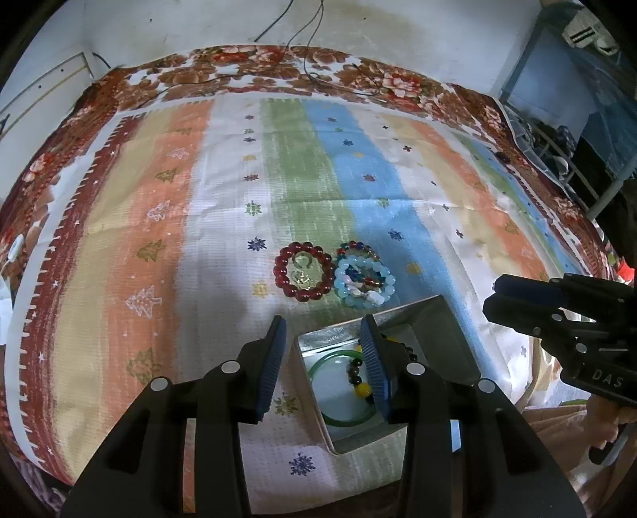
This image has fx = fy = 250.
Which is nearer to us in this shot, the metal tray @ (446, 319) or the striped cloth @ (199, 239)?
Options: the striped cloth | the metal tray
the metal tray

Which is nearer to us in this shot, the point at (355, 192) or the point at (359, 361)?
Options: the point at (355, 192) | the point at (359, 361)
the point at (359, 361)

Which is nearer to us in this shot, the point at (227, 157) or the point at (253, 234)?
Options: the point at (227, 157) | the point at (253, 234)
the point at (253, 234)

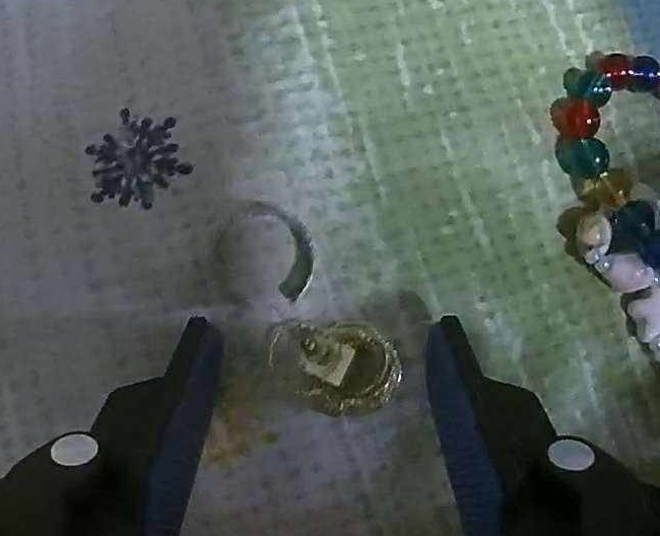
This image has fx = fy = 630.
Which is nearer to us in this shot, the point at (57, 448) or the point at (444, 186)?
Options: the point at (444, 186) | the point at (57, 448)
the point at (57, 448)

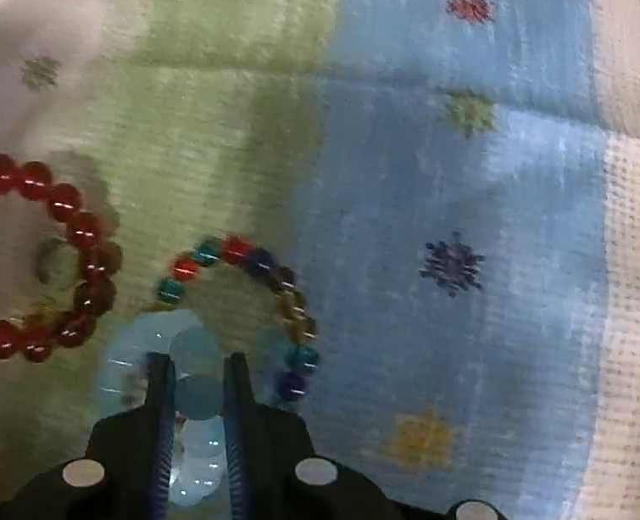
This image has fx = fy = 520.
Which is nearer to us in this shot, the point at (564, 365) or the point at (186, 374)?
Options: the point at (186, 374) | the point at (564, 365)
the point at (186, 374)

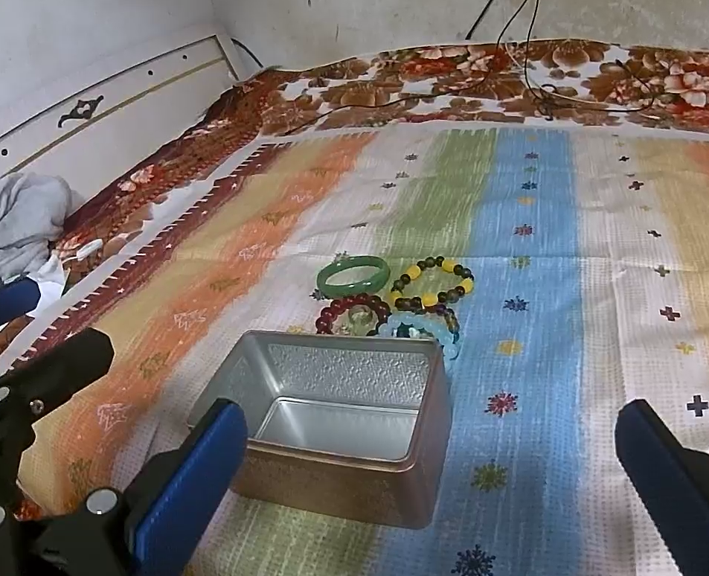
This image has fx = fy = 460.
Which is nearer to us in this shot, the point at (418, 173) or the floral blanket @ (583, 81)?
Options: the point at (418, 173) | the floral blanket @ (583, 81)
the point at (418, 173)

